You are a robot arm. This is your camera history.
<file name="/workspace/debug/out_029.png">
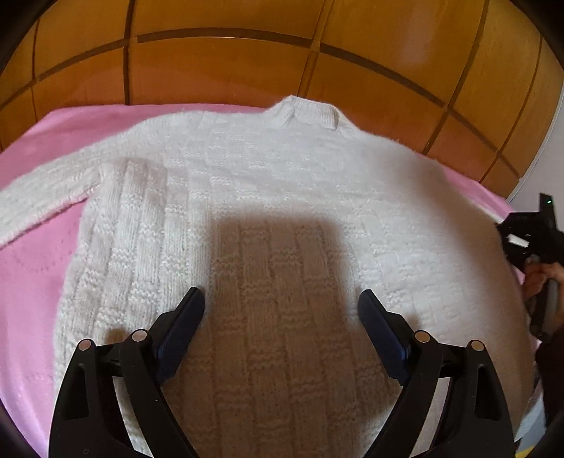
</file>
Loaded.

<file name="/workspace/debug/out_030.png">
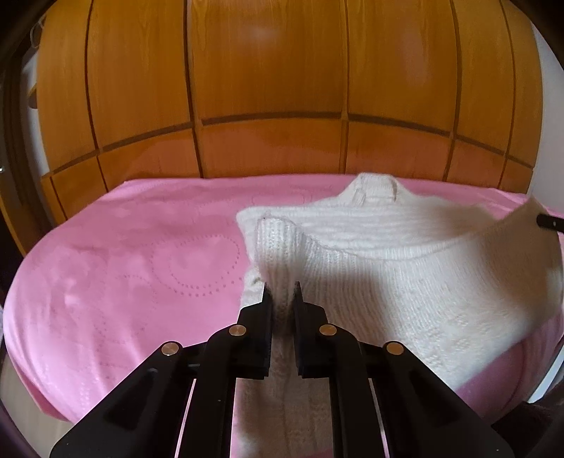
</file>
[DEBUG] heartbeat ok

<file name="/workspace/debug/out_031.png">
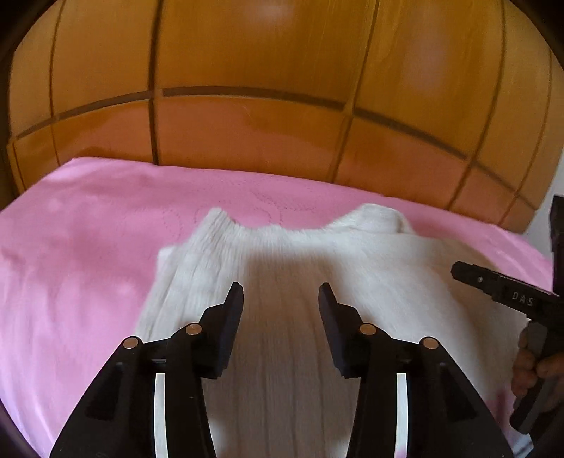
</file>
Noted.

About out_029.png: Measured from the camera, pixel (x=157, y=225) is 4.3 in away.
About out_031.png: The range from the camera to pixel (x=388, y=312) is 7.3 in.
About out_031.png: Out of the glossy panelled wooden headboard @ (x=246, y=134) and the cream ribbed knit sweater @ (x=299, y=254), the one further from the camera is the glossy panelled wooden headboard.
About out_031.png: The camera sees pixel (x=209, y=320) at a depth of 3.4 in.
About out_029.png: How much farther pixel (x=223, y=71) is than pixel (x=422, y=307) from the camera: 8.1 in.
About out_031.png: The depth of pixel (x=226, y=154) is 16.8 in.
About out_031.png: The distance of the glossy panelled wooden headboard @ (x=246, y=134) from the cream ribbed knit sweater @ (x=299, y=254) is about 11.6 in.
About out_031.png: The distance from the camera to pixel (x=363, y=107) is 14.4 in.
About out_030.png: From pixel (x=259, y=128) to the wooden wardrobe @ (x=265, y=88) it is 4.4 in.
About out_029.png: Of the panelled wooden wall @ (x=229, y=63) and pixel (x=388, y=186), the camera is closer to pixel (x=388, y=186).
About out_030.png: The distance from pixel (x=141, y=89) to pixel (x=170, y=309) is 23.2 in.
